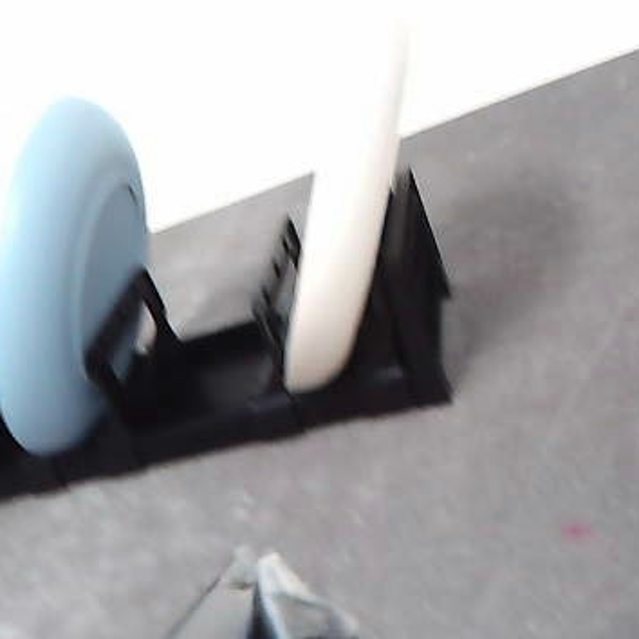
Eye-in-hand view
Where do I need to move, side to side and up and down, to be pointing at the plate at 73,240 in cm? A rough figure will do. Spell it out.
Eight centimetres to the left, then one centimetre up
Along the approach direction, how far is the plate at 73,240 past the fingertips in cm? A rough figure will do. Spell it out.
Twenty-seven centimetres
